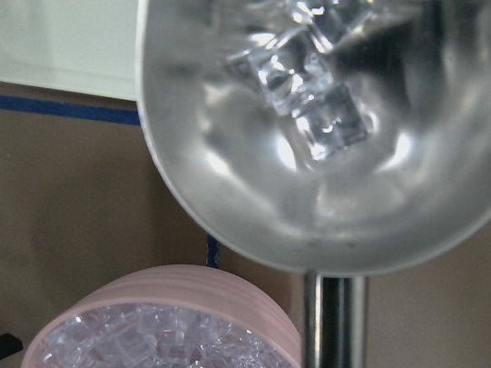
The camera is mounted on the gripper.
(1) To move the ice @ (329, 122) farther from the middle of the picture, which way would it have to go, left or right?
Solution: right
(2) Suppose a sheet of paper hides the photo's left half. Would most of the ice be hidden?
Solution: no
